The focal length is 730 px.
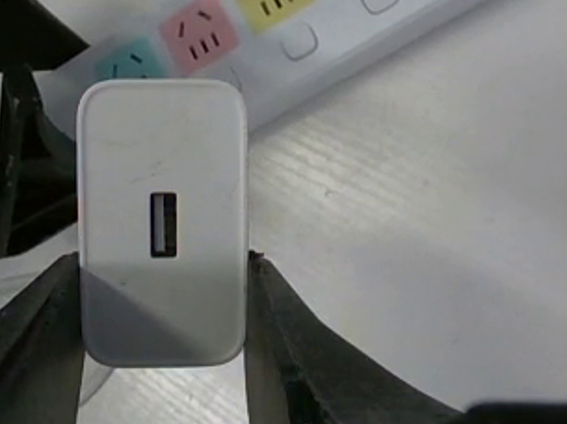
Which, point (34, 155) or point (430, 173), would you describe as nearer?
point (34, 155)

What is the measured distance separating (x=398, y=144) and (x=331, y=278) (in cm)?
7.2

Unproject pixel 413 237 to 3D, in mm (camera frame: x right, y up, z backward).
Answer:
(60, -11, -354)

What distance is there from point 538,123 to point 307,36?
0.365ft

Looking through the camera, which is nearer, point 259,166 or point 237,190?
point 237,190

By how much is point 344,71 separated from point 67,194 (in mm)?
143

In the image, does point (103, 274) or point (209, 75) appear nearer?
point (103, 274)

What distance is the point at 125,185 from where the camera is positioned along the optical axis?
0.13 metres

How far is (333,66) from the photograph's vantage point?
345 millimetres

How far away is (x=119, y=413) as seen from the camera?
385 mm

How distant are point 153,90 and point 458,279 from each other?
24.6 centimetres

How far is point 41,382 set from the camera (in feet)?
0.32

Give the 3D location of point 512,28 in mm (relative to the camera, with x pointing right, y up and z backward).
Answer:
(105, 85, -350)

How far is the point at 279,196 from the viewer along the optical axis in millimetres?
373

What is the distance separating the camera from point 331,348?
0.10 meters

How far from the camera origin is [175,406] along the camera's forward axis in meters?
0.38

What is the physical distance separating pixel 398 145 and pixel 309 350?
272 millimetres

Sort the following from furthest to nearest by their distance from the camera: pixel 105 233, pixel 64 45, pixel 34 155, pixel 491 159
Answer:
pixel 64 45 → pixel 491 159 → pixel 34 155 → pixel 105 233

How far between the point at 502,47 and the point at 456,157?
0.181 feet

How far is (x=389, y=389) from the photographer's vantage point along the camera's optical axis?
0.278 ft

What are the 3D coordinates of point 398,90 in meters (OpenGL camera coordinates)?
(0.055, 0.059, -0.362)

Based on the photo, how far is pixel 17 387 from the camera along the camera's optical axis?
0.09m

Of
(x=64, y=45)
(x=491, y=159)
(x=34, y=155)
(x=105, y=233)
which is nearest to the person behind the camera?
(x=105, y=233)
